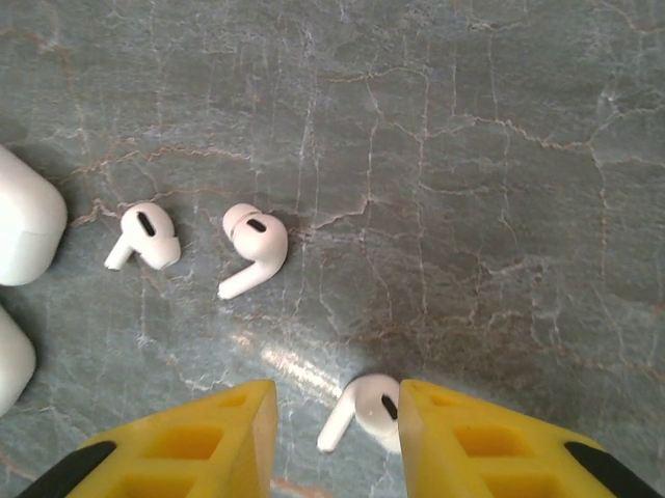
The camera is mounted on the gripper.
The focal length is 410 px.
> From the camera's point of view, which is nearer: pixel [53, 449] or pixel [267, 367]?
pixel [267, 367]
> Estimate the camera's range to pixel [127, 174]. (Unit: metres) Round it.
0.15
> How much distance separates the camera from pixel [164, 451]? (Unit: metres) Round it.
0.07
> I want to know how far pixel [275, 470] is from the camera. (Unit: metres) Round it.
0.14
